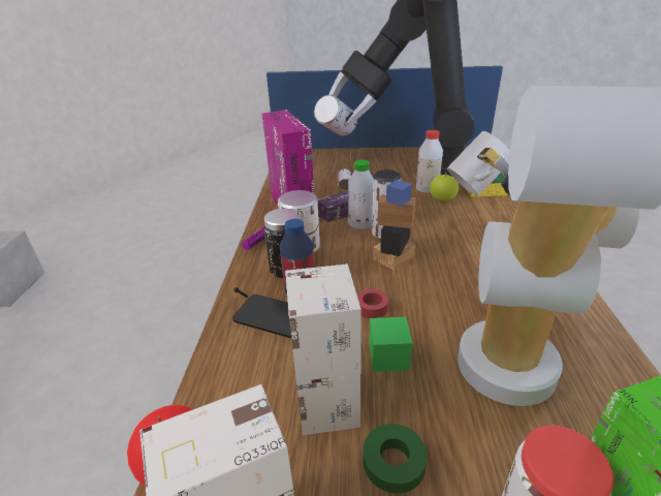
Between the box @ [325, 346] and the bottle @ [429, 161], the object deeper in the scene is the bottle.
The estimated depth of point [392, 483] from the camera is 0.439 m.
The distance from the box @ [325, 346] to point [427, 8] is 0.828 m.
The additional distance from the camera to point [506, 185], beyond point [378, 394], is 0.213 m.
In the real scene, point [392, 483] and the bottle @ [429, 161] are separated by 0.738 m, point to point.
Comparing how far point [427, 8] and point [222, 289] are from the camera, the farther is point [427, 8].
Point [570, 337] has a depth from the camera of 0.627 m.
